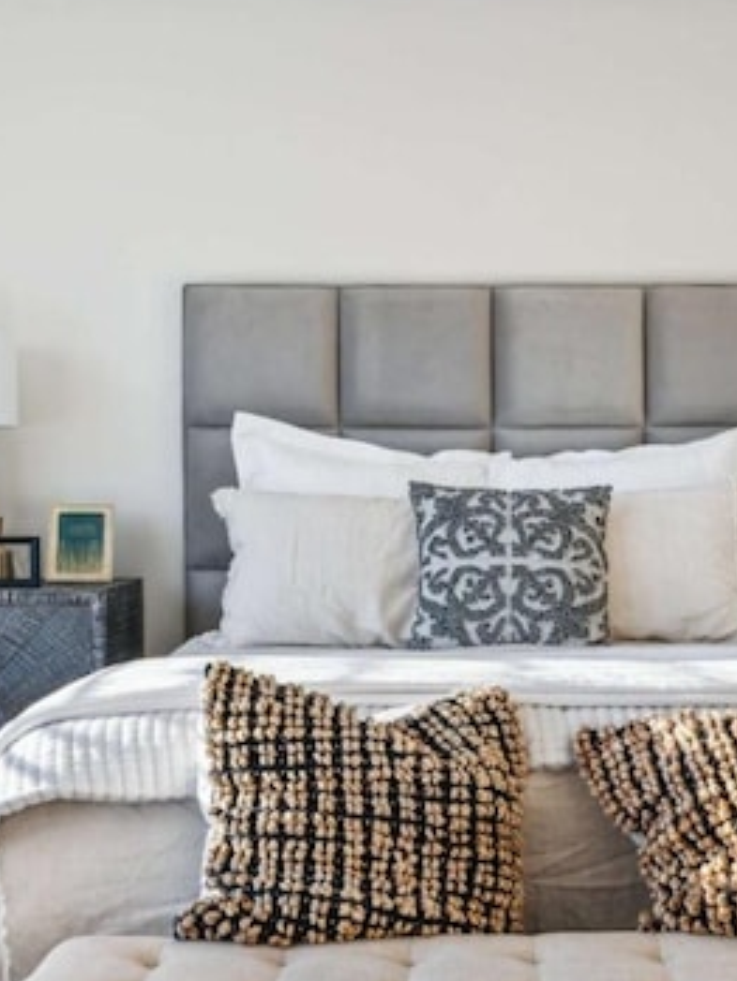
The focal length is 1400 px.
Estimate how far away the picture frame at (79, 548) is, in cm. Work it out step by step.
Endpoints: (79, 505), (79, 581)
True span ≈ 19.5 cm
Span in pixels = 581 - 505 = 76 px
Depth = focal length * true span / span in pixels = 1400 * 19.5 / 76 = 359.2 cm
